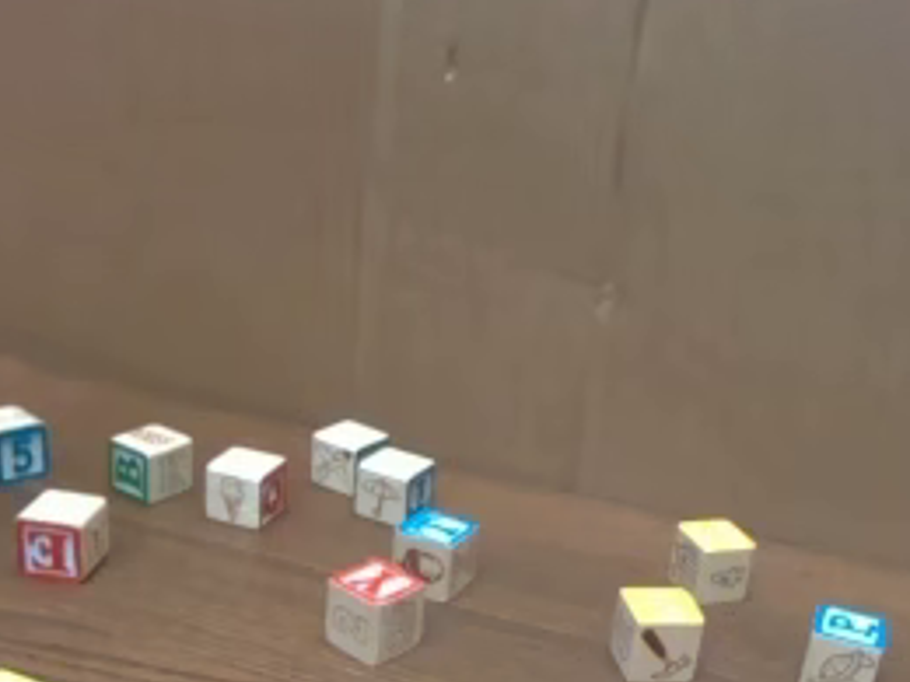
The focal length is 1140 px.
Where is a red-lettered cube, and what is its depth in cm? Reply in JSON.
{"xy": [68, 519], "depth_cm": 49.4}
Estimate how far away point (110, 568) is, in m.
0.52
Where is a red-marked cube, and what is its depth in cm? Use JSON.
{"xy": [379, 599], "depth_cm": 46.1}
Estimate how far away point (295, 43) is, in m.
0.63
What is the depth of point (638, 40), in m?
0.56
